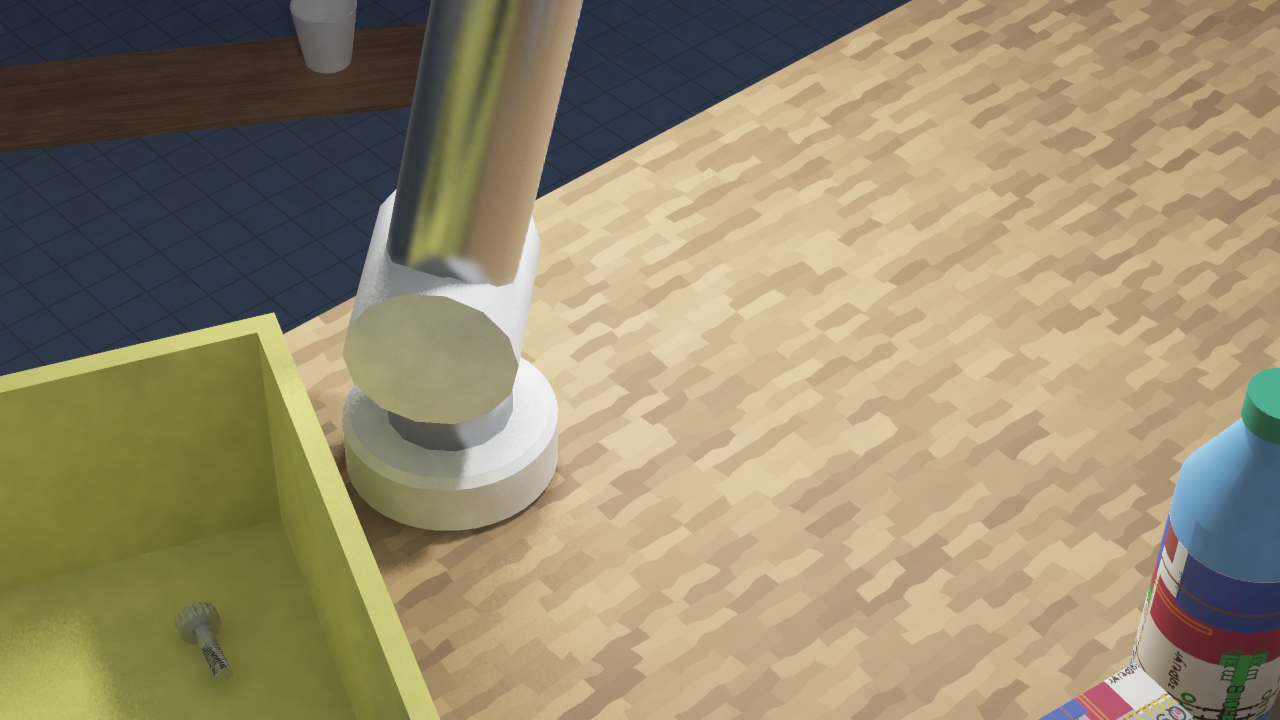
Measured point to point, the spot at (663, 293) and the bolt near (202, 633) are 32 cm apart.
The image puts the bolt near (202, 633) at a depth of 98 cm.
The spot at (938, 609) has a depth from the camera of 102 cm.
Relative to the camera, the spot at (1086, 361) sits at a depth of 114 cm.
Of the two, the spot at (90, 340) and the spot at (663, 293), the farther is the spot at (90, 340).
By my estimate, the spot at (656, 455) is 109 cm from the camera.
Along the camera's viewing axis, the spot at (133, 632) is 100 cm out.
